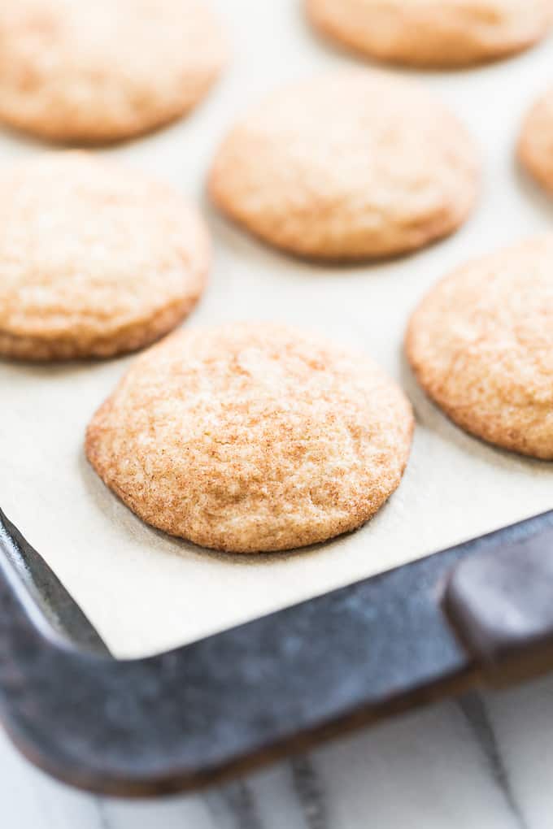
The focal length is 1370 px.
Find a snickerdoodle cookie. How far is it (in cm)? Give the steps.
Location: (253, 438)
Edges: (86, 436), (410, 438)
Apparent span = √((410 − 86)² + (438 − 436)²) = 324 px
Real span ≈ 7.4 cm
Distance from the camera = focal length × real span / apparent span = 1370 × 7.4 / 324 = 31.3 cm
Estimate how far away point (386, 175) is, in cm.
37.9
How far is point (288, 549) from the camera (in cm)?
30.7
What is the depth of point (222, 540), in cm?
30.6
